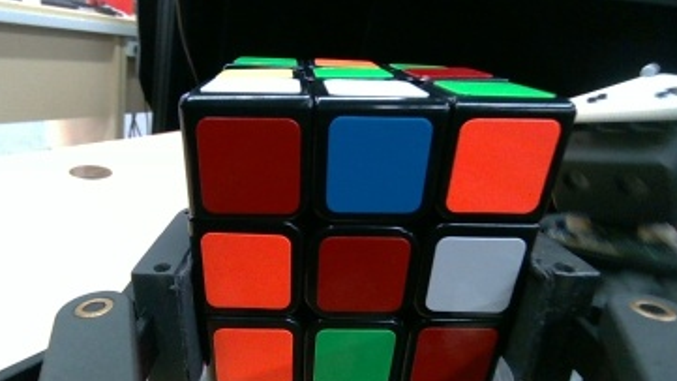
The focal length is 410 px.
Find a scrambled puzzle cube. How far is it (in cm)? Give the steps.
Position in the image: (372, 243)
Edges: (192, 221), (538, 225)
Size in the image = √((538 - 192)² + (225 - 221)²) = 346 px
True size ≈ 6.5 cm
Depth = focal length · true size / size in the image = 410 · 6.5 / 346 = 7.7 cm
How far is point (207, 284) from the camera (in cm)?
8.1
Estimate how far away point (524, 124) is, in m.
0.07
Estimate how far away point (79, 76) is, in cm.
164.2
